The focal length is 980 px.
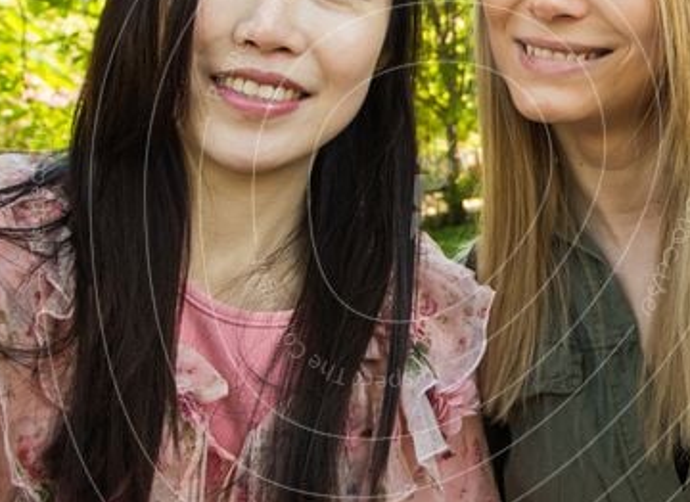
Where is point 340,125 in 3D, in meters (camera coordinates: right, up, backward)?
(0.00, 0.07, -0.53)

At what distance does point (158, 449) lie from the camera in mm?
531

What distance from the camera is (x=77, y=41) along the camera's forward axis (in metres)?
0.65

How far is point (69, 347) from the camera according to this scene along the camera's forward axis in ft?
1.70

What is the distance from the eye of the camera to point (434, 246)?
1.95ft

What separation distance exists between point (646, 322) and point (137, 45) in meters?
0.33

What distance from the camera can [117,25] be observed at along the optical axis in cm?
52

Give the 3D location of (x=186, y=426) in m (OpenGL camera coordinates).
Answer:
(-0.08, -0.09, -0.53)

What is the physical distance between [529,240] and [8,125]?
0.33 meters

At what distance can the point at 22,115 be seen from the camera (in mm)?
619

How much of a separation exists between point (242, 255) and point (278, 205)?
3cm

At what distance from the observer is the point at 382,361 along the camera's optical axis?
56 cm

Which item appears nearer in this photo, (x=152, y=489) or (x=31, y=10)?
(x=152, y=489)

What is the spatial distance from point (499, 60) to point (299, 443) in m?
0.25

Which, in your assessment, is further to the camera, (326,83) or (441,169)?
(441,169)

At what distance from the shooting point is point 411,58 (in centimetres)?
56

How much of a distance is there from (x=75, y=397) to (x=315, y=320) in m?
0.13

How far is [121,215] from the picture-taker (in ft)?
1.75

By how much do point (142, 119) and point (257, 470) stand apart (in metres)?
0.20

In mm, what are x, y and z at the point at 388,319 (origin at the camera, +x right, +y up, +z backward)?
(25, -39, -562)
